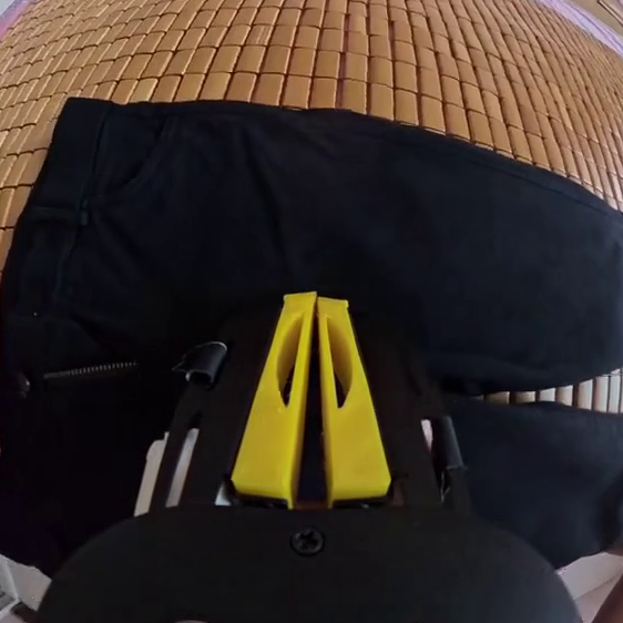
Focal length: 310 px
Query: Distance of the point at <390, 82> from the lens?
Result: Roughly 8.8 inches.
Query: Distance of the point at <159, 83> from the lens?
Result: Roughly 8.4 inches.
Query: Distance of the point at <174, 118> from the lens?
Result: Roughly 7.4 inches.
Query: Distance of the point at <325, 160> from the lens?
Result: Roughly 7.5 inches.
